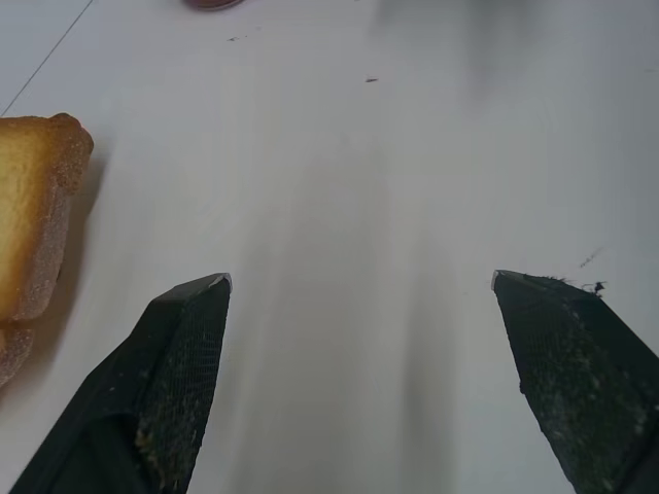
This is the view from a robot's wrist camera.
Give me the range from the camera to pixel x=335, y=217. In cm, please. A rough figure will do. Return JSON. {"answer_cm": 19}
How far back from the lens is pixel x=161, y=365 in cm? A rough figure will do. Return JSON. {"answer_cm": 6}
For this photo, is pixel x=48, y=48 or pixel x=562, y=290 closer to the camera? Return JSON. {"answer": "pixel x=562, y=290"}
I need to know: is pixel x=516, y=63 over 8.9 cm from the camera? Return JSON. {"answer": true}
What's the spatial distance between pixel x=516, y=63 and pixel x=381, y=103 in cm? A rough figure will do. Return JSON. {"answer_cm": 8}
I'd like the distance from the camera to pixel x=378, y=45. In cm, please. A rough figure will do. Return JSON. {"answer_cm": 22}
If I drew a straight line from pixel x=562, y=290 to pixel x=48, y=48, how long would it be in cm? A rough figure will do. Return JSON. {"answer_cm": 33}
